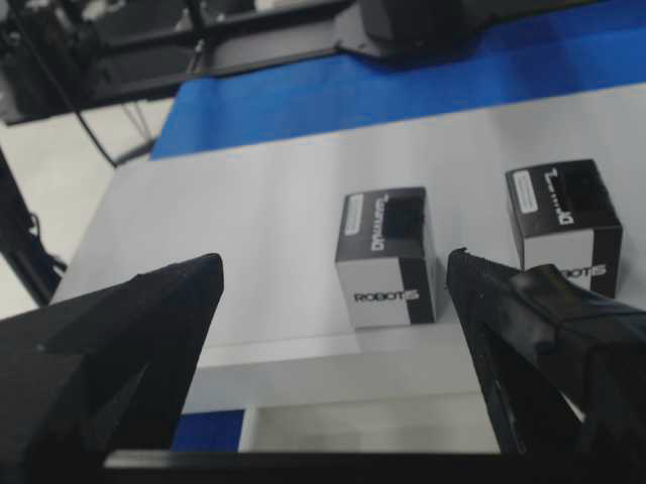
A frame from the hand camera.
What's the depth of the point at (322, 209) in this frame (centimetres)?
46.6 centimetres.
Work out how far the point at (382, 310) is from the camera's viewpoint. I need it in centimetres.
36.4 centimetres.
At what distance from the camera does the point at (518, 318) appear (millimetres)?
110 millimetres.
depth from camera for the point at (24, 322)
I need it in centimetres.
10.0 centimetres.
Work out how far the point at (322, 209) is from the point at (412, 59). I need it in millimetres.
380 millimetres.
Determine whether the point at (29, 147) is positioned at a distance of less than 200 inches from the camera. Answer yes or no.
Yes.
